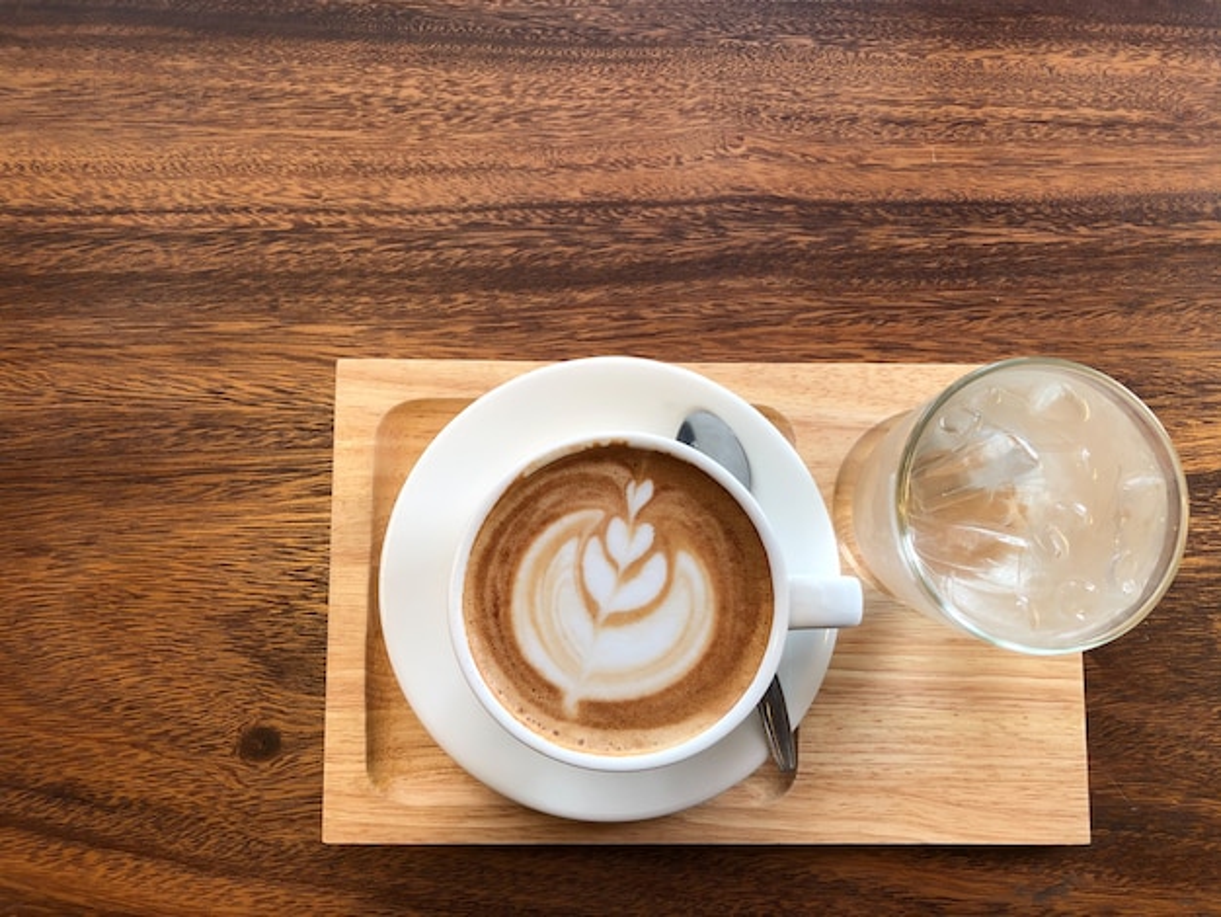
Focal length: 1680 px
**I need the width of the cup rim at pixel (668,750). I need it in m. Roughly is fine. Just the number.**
0.10

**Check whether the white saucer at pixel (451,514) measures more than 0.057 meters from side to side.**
Yes

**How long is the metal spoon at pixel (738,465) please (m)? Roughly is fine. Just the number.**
0.12

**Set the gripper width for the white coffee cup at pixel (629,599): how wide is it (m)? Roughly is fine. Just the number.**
0.10

